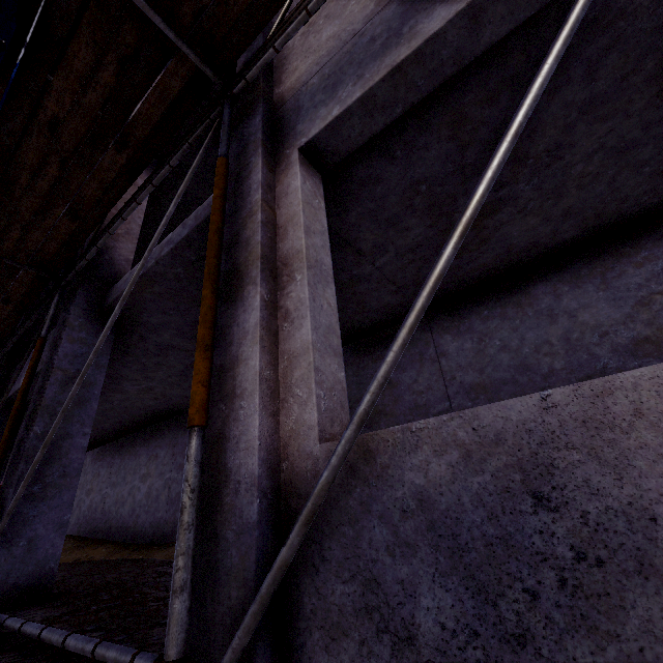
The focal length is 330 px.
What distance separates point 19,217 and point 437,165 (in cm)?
492

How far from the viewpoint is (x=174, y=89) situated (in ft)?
9.78

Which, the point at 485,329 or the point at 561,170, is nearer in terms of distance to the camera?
the point at 561,170

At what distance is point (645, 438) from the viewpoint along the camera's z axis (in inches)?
34.7

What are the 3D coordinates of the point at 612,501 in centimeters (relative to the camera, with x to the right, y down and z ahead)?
(75, 45, 88)

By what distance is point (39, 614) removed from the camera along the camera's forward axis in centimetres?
287

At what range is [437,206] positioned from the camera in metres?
3.82

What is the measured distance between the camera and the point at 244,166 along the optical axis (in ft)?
8.86

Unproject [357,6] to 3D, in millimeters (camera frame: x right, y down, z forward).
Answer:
(218, -2677, 2732)

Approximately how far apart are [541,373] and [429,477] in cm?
422

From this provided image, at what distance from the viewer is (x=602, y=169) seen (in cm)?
357

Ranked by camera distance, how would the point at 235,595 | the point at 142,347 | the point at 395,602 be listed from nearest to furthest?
the point at 395,602
the point at 235,595
the point at 142,347

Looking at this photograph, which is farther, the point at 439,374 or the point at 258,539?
the point at 439,374

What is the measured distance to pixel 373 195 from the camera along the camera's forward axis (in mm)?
3596

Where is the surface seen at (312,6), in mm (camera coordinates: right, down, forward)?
(-142, -2415, 2465)

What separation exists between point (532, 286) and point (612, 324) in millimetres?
1108

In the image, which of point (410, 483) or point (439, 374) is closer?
point (410, 483)

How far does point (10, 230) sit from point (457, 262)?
5.89 metres

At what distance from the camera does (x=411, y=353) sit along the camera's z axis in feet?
19.3

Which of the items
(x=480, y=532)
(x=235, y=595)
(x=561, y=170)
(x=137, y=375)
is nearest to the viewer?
(x=480, y=532)

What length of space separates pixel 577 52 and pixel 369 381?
16.2 feet

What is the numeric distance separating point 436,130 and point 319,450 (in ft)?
9.82

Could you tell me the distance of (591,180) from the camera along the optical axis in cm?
369
